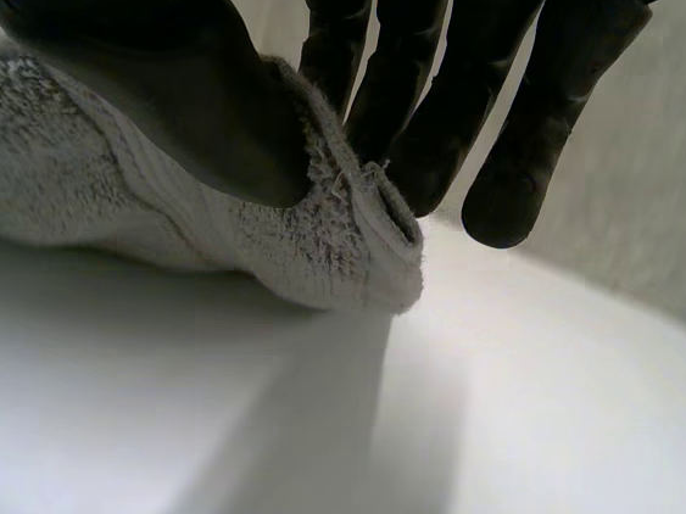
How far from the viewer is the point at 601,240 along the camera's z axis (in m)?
0.582

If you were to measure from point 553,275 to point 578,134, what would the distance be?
16.9cm

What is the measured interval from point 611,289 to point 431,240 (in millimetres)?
244

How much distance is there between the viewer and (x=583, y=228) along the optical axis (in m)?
0.584

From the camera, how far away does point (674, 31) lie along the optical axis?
0.493 meters

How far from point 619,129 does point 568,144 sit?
0.181 feet

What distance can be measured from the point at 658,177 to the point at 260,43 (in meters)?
0.519

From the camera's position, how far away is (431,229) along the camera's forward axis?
0.582 meters

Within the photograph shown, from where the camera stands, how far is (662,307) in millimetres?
583

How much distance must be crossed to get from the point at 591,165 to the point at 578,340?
22.9 cm

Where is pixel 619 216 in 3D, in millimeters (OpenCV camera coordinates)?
(331, -49, 567)

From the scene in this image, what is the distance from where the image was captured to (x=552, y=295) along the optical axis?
20.62 inches

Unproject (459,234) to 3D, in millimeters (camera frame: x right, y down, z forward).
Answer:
(145, -28, 594)

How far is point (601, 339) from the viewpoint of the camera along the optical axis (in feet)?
1.531

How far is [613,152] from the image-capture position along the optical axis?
0.547 m

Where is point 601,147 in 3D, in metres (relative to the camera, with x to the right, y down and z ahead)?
(0.300, -0.127, 0.550)

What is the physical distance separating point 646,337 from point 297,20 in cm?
55.6

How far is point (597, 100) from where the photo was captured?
1.756 ft
